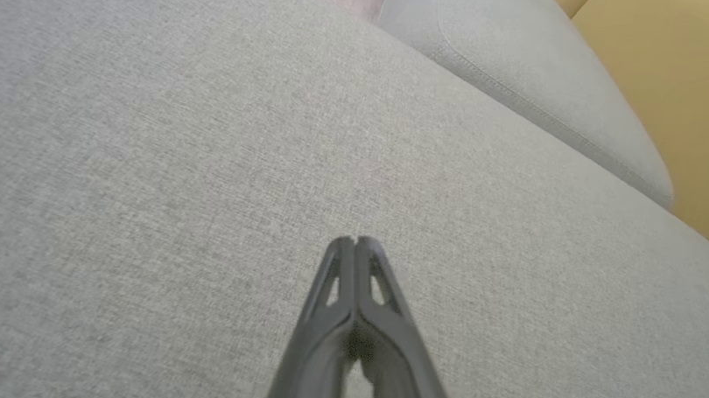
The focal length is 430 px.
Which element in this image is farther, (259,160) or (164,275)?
(259,160)

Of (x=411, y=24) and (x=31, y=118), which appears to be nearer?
(x=31, y=118)

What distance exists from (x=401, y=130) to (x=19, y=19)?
0.693 feet

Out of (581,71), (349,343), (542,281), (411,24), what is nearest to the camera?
(349,343)

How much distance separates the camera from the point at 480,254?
0.241m

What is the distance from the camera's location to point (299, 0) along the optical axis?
0.357 m

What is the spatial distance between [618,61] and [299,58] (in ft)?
3.978

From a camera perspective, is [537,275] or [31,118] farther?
[537,275]

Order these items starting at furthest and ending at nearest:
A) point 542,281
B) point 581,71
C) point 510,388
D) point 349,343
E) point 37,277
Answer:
1. point 581,71
2. point 542,281
3. point 510,388
4. point 37,277
5. point 349,343

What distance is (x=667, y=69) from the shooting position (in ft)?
3.296

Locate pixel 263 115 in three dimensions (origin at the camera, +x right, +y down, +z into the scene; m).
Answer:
(-0.048, -0.044, 0.228)

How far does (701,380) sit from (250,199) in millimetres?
314

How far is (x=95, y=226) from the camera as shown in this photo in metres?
0.151

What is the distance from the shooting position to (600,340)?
0.803ft

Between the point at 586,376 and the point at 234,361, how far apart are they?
0.608ft

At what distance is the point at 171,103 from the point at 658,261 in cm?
39.1

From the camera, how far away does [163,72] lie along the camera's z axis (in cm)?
21.5

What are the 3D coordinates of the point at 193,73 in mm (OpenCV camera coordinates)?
(-84, -66, 224)

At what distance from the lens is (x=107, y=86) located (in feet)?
0.631

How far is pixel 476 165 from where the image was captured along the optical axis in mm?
305

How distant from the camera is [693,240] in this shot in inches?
18.06

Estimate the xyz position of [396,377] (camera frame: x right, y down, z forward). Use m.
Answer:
(0.007, 0.028, 0.067)

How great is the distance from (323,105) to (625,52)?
4.100 feet
